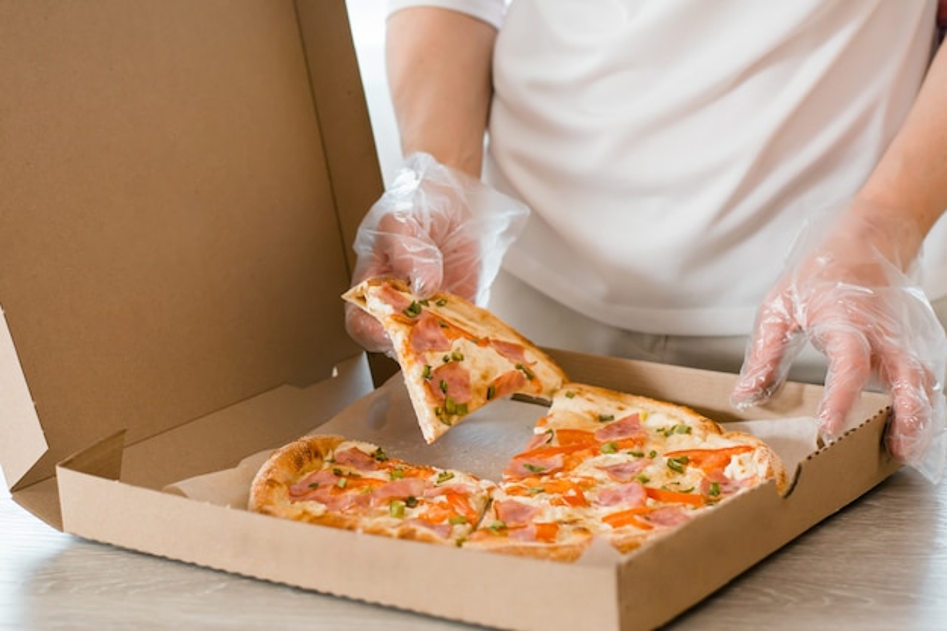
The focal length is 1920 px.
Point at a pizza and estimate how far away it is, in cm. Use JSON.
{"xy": [536, 488], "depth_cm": 99.7}
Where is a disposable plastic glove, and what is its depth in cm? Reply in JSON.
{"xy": [433, 238], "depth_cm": 120.4}
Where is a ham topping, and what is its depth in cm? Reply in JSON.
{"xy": [534, 465], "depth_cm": 103.8}
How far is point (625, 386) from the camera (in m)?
1.146
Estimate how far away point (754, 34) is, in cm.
111.3
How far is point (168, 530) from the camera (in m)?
0.939
